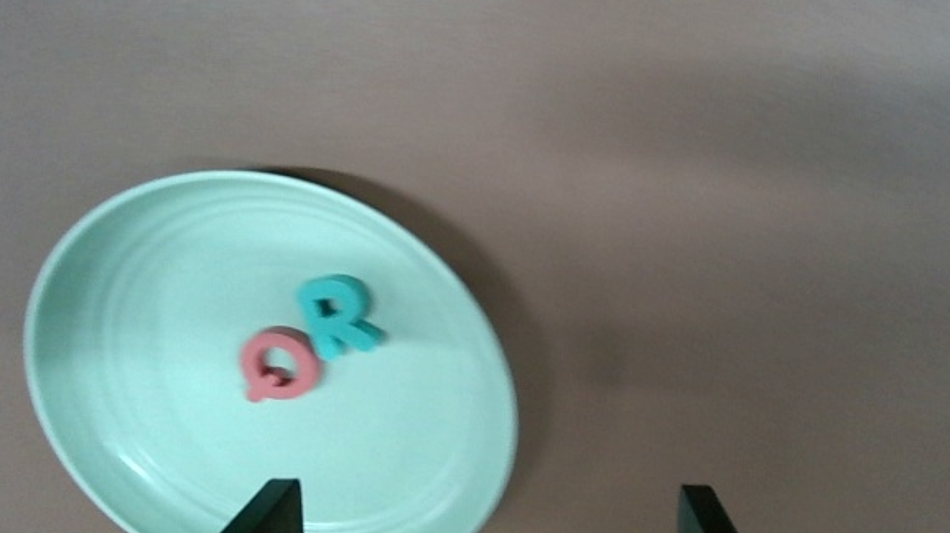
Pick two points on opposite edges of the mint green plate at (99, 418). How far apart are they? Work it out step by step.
Real size ≈ 19.9 cm
Edge pixels: (30, 300), (515, 460)
Size in the image = √((515 − 30)² + (460 − 300)²) = 511 px
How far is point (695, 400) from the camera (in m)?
0.277
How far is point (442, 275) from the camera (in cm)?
23.3
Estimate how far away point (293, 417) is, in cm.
28.6
